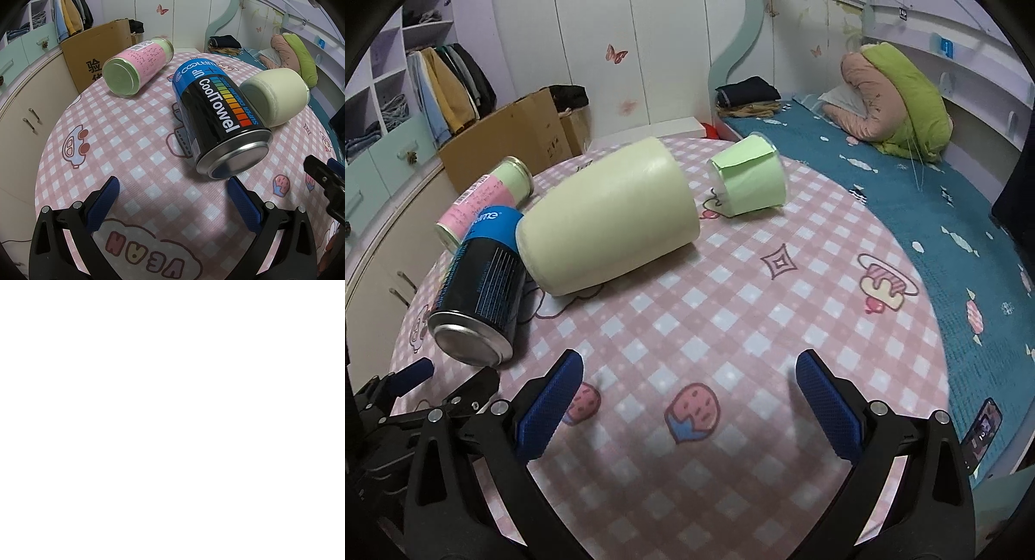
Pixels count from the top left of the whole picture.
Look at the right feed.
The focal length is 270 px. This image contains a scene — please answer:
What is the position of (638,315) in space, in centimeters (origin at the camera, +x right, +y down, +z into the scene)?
(-4.3, 1.8, 20.6)

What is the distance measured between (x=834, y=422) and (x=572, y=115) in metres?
1.586

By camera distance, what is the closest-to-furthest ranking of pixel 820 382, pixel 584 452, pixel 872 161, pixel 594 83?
pixel 820 382, pixel 584 452, pixel 872 161, pixel 594 83

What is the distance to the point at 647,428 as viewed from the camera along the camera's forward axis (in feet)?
0.495

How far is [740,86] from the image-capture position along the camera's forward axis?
4.206 ft

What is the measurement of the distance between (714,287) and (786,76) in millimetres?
2214

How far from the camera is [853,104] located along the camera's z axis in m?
1.140

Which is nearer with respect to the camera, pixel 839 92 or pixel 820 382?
pixel 820 382

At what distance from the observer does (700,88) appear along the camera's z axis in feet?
4.671

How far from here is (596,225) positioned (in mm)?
169

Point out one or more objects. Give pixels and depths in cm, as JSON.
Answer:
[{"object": "bed", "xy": [906, 181], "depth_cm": 93.6}, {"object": "cream jar", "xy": [608, 225], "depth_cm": 17.1}, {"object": "pale green cup", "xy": [748, 178], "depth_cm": 21.6}]

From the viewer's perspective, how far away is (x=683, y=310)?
20.4 centimetres

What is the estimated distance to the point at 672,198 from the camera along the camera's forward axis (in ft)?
0.570

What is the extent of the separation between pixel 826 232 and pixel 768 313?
116 mm

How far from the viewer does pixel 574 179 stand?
0.172m

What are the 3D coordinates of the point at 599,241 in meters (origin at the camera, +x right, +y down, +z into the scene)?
(-0.066, -0.035, 0.175)

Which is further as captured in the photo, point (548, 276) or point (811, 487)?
point (548, 276)

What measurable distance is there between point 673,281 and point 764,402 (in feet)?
0.398
